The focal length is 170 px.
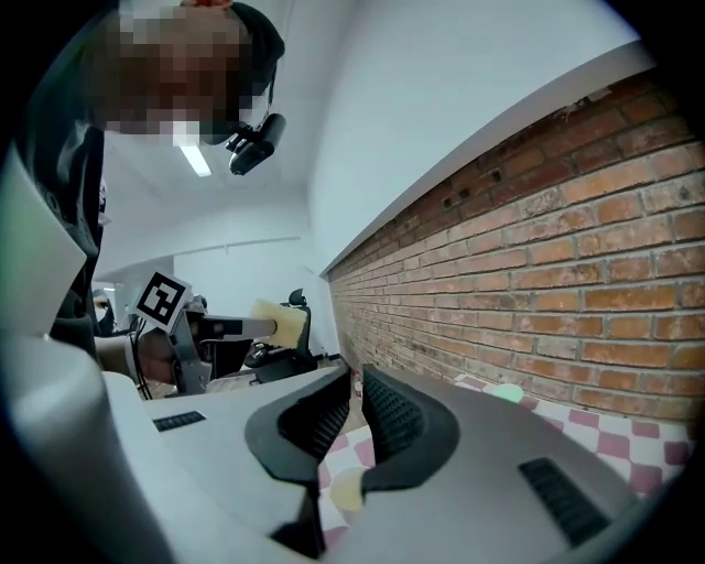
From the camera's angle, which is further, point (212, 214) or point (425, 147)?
point (212, 214)

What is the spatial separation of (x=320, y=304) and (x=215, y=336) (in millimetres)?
2597

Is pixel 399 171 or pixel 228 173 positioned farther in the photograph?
pixel 228 173

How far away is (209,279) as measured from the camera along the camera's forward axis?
7.221ft

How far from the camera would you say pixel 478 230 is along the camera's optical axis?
429mm

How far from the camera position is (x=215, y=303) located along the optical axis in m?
2.20

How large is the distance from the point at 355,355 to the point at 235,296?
2044 mm

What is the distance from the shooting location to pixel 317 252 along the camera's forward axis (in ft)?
7.73

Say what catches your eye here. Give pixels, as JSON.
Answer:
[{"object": "cup", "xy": [347, 489]}]

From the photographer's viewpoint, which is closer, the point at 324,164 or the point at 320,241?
the point at 324,164

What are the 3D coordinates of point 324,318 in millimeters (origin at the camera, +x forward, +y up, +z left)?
(2722, -588, 492)

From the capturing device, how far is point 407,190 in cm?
51.7

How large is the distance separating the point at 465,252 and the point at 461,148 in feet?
1.03

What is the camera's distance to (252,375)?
2.26 meters

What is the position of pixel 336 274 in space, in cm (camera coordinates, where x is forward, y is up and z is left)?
(212.2, 11.2, 22.4)

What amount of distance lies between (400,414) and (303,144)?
9.126ft

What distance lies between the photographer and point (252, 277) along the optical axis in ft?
7.99

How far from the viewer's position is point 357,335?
1.69 metres
